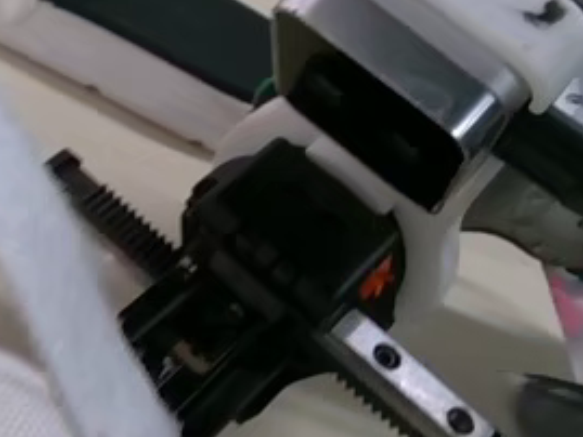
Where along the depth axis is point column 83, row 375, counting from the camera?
Approximately 89 mm
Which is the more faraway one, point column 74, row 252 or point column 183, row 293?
Point column 183, row 293
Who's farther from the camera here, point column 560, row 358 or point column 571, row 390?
Point column 560, row 358
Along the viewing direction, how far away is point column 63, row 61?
Approximately 308 mm
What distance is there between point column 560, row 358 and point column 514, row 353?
Approximately 24 mm
